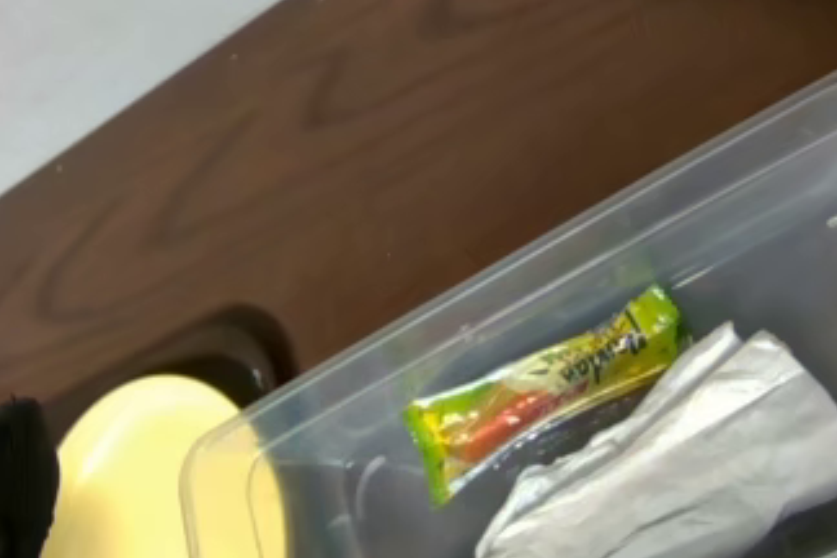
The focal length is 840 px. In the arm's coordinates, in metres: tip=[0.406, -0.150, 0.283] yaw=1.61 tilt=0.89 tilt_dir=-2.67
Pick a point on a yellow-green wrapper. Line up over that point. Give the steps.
Yellow-green wrapper: at (468, 419)
Where the gripper would land: (782, 479)
Error right in the picture ≈ -0.124 m
Error up in the picture ≈ 0.024 m
Picture right, in the arm's axes = (cos(yaw), sin(yaw)) = (cos(1.61), sin(1.61)) = (-0.039, 0.999)
Picture up, in the arm's axes = (-sin(yaw), cos(yaw)) = (-0.999, -0.039)
Move = error right × picture right + error up × picture up = -0.124 × (-0.039, 0.999) + 0.024 × (-0.999, -0.039) = (-0.019, -0.125) m
Goal = tip + move = (0.406, -0.150) + (-0.019, -0.125) = (0.387, -0.275) m
Length of the move = √((-0.019)² + (-0.125)²) = 0.126 m
Lined up to begin with (within 0.02 m)? 0.126 ≥ 0.02, so no
